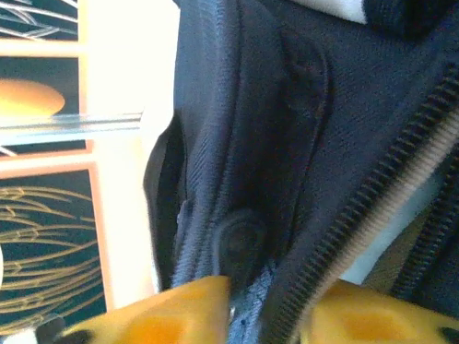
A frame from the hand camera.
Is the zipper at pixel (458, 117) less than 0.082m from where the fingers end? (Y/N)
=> Y.
